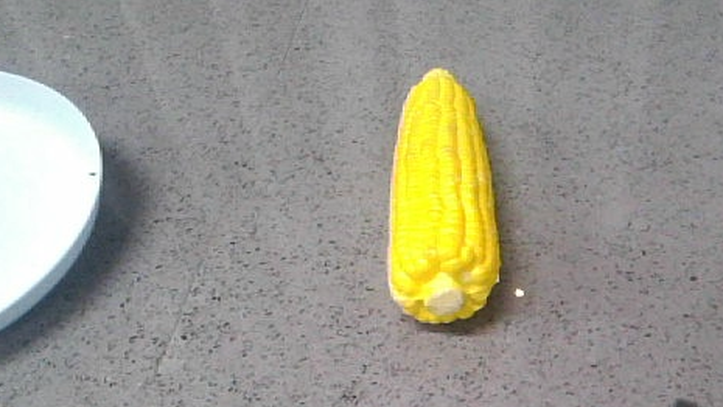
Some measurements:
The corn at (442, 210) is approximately 46 millimetres in width.
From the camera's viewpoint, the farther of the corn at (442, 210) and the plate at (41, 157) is the plate.
